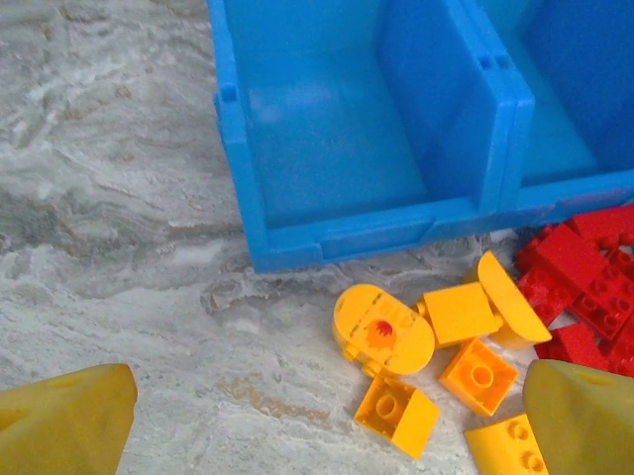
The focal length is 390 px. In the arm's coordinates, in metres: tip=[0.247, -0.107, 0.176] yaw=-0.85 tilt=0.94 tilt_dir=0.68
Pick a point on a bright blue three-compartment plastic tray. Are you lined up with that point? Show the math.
Bright blue three-compartment plastic tray: pixel (386, 126)
Spot straight below the gripper: (313, 421)
Gap right in the image ≈ 0.061 m
Gap up in the image ≈ 0.229 m
Image right, in the arm's axes = (cos(yaw), sin(yaw)) = (cos(-0.85), sin(-0.85)) = (0.660, -0.751)
Image up, in the arm's axes = (-sin(yaw), cos(yaw)) = (0.751, 0.660)
Move = gap right × image right + gap up × image up = 0.061 × (0.660, -0.751) + 0.229 × (0.751, 0.660) = (0.212, 0.105) m
Goal = tip + move = (0.247, -0.107) + (0.212, 0.105) = (0.459, -0.002) m
Length of the move = √(0.212² + 0.105²) = 0.237 m
Lined up (within 0.02 m)? 0.237 ≥ 0.02, so no
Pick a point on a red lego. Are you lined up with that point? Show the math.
Red lego: pixel (573, 345)
Spot straight below the gripper: (313, 421)
Gap right in the image ≈ 0.154 m
Gap up in the image ≈ 0.039 m
Image right, in the arm's axes = (cos(yaw), sin(yaw)) = (cos(-0.85), sin(-0.85)) = (0.660, -0.751)
Image up, in the arm's axes = (-sin(yaw), cos(yaw)) = (0.751, 0.660)
Move = gap right × image right + gap up × image up = 0.154 × (0.660, -0.751) + 0.039 × (0.751, 0.660) = (0.131, -0.090) m
Goal = tip + move = (0.247, -0.107) + (0.131, -0.090) = (0.378, -0.197) m
Length of the move = √(0.131² + (-0.090)²) = 0.159 m
Lined up (within 0.02 m)? 0.159 ≥ 0.02, so no
